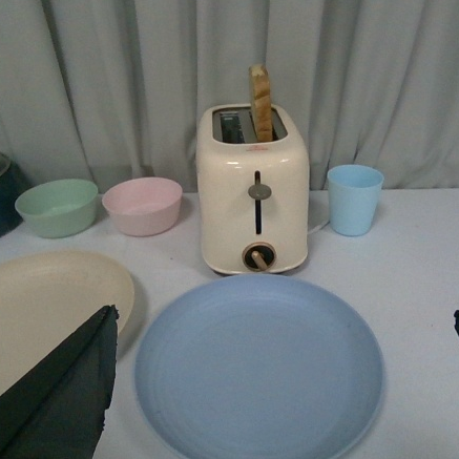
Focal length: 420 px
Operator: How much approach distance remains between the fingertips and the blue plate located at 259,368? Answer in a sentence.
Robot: The forward distance from the fingertips along the gripper's pointing direction to the blue plate located at 259,368 is 8 in.
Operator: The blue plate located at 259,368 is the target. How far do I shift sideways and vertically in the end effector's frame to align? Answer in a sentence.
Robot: In the gripper frame, pointing the fingers straight at the blue plate located at 259,368 calls for a shift of 1 in to the right and 10 in down.
